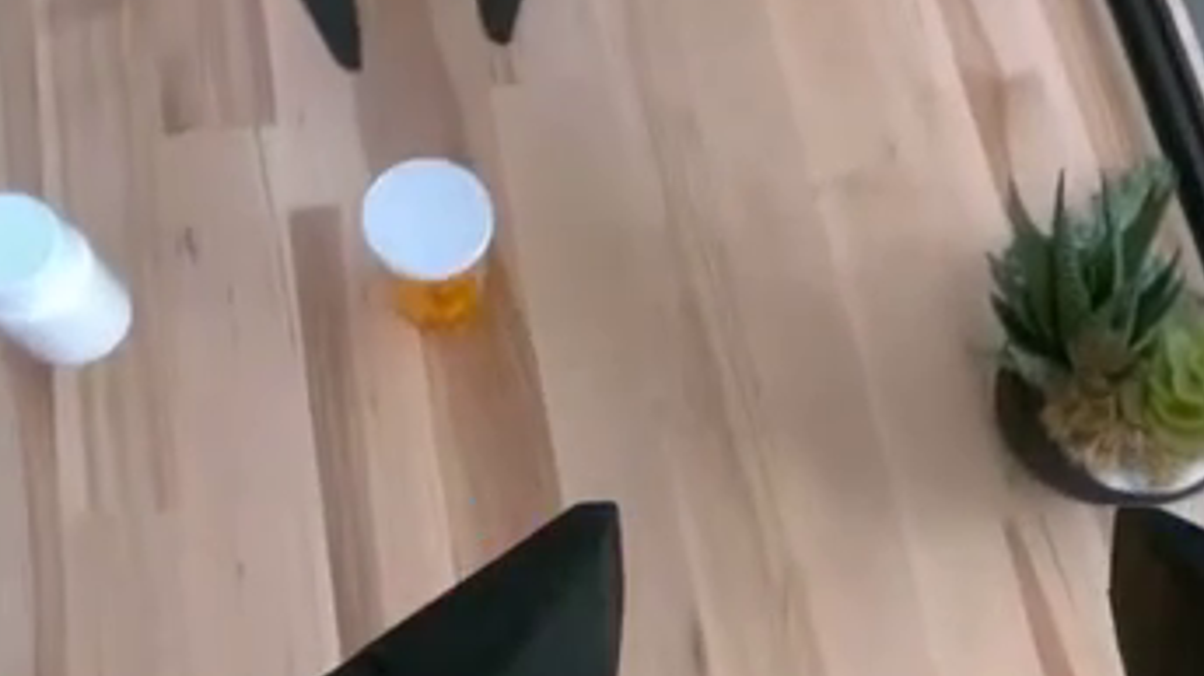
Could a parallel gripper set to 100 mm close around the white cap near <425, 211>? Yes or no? Yes.
